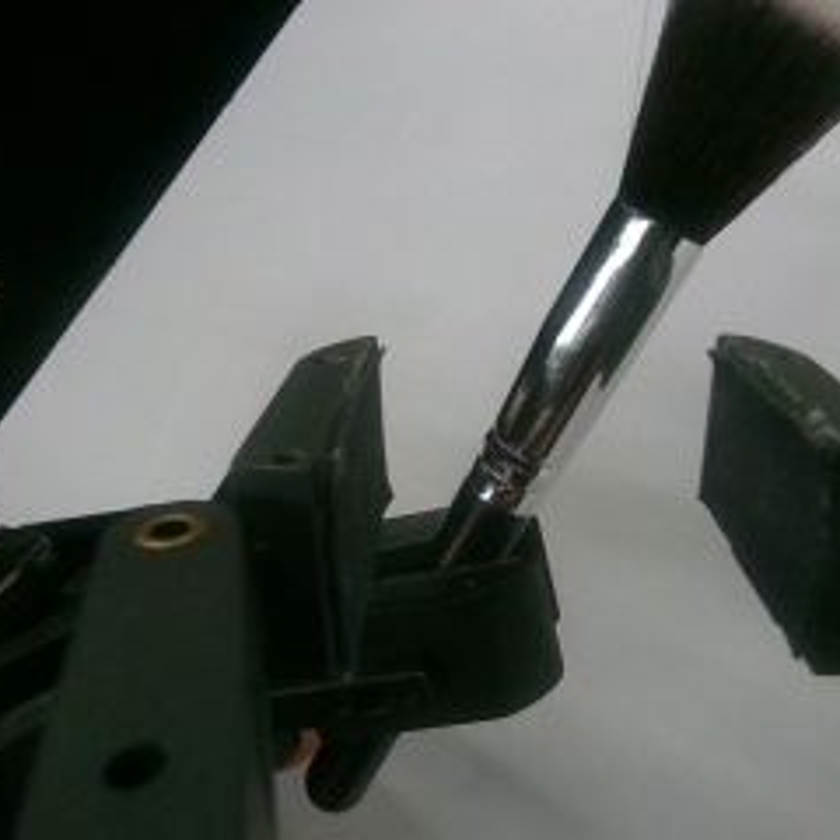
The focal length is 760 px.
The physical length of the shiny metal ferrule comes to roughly 5.7cm.
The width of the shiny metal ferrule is 1.2cm.
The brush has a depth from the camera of 8.0cm.
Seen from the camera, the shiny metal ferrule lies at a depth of 9.7cm.
